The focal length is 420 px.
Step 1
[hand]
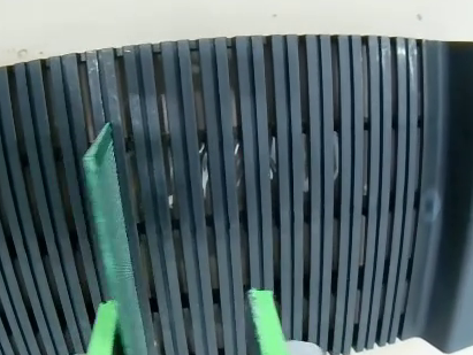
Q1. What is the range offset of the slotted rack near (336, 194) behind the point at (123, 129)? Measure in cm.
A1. 2.8 cm.

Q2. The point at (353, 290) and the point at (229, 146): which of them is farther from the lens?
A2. The point at (353, 290).

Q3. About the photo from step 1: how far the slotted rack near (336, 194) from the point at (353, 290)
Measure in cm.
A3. 5.4 cm.

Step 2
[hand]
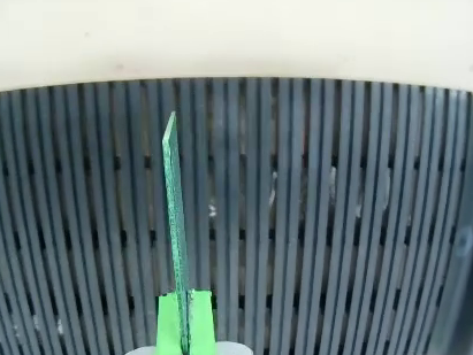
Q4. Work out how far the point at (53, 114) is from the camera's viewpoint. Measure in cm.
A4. 19.7 cm.

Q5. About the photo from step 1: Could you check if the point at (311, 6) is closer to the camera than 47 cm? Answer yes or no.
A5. Yes.

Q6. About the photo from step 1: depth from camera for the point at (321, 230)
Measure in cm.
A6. 20.2 cm.

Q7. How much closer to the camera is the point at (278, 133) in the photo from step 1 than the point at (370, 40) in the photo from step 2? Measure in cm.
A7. 3.2 cm.

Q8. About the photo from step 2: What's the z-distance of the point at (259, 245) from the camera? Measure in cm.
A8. 21.7 cm.

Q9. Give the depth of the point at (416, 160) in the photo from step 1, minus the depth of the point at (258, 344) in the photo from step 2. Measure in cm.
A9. -3.3 cm.

